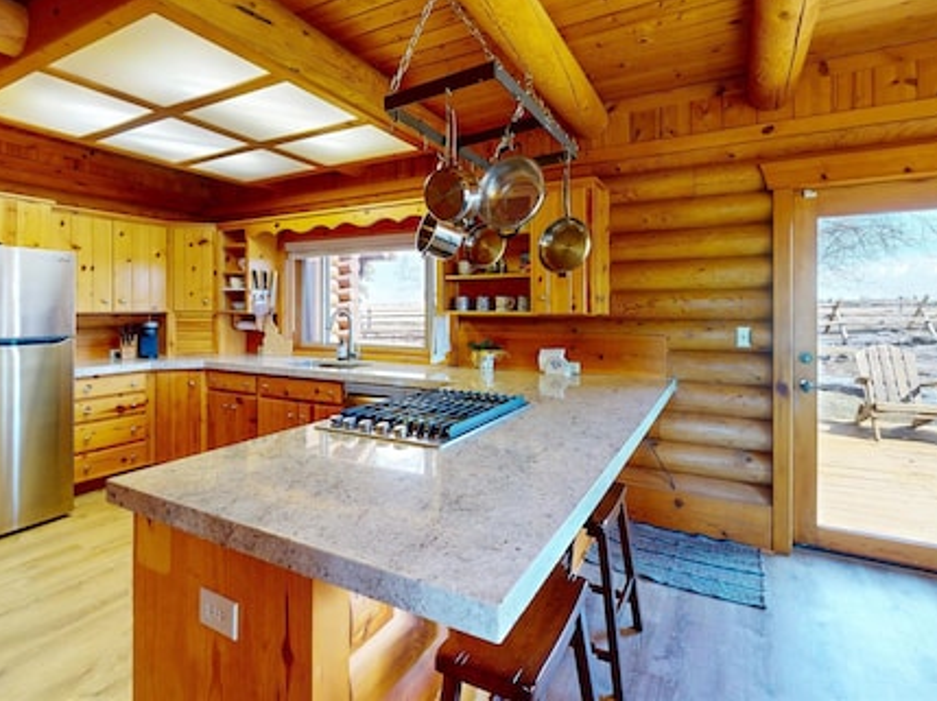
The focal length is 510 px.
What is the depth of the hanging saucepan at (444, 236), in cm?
225.0
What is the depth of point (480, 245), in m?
2.516
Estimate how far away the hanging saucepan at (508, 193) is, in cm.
187.8
